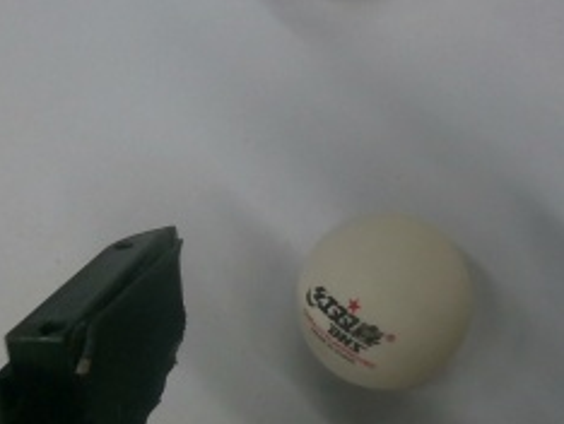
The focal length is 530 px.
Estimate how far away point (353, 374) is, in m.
0.111
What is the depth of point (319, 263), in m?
0.112
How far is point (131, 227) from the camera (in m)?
0.147
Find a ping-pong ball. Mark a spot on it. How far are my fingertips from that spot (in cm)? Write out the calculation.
Where the fingertips would meet: at (373, 261), depth ≈ 11.2 cm
Ping-pong ball: at (384, 285), depth ≈ 10.6 cm
Ahead = object depth − fingertip depth = 10.6 − 11.2 = -0.6 cm
Right of the fingertips ≈ 0.2 cm
Down from the fingertips ≈ 0.4 cm
Distance = √(ahead² + right² + down²) = √((-0.6)² + 0.2² + 0.4²) = 0.7 cm
